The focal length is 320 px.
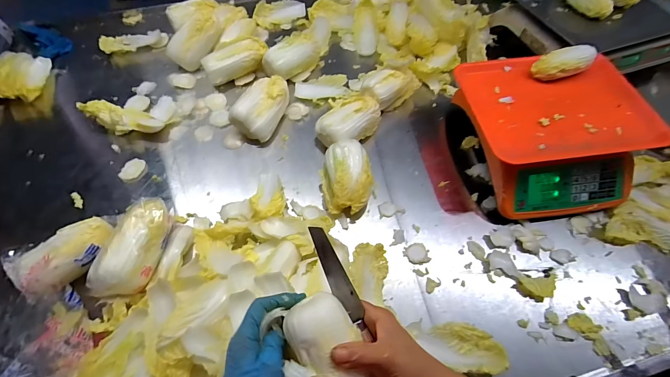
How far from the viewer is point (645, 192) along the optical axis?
22.55 inches

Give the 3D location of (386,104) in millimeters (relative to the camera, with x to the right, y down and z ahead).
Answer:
(106, -173, 660)

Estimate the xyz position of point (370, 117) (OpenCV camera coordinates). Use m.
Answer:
(0.068, -0.135, 0.613)

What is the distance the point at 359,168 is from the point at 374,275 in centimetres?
17.8

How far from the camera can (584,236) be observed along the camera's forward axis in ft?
1.75

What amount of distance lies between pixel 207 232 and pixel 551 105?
62.1 cm

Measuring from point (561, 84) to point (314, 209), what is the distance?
19.33 inches

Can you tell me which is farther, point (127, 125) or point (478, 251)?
point (127, 125)

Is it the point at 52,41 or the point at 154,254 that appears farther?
the point at 52,41

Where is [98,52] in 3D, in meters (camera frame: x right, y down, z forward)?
(-0.572, -0.328, 0.776)

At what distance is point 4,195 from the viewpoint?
0.58m

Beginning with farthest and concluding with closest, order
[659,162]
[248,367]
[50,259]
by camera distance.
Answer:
[659,162], [50,259], [248,367]

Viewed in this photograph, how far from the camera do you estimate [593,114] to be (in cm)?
52.7

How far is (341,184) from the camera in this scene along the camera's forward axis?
541mm

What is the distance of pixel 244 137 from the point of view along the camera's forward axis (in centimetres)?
64.7

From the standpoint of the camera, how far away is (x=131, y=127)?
0.64 meters

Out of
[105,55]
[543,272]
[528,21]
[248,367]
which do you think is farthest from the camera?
[105,55]

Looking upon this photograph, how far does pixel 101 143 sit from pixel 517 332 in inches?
31.71

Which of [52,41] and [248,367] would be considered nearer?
[248,367]

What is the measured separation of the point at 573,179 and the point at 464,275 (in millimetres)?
243

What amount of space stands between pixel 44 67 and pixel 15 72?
52mm

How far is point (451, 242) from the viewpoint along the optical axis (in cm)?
54.3

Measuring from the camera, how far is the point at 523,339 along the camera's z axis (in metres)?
0.46
